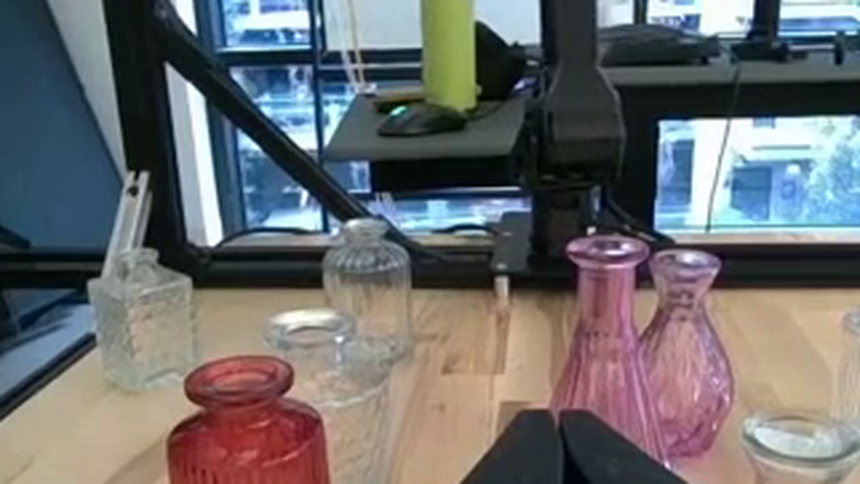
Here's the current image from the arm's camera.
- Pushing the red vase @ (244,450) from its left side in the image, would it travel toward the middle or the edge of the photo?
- The middle.
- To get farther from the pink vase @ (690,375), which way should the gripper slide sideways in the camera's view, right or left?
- Left.
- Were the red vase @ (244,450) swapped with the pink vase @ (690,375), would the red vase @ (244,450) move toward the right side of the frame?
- Yes.
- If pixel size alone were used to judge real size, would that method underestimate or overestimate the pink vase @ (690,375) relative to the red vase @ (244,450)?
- Underestimate.
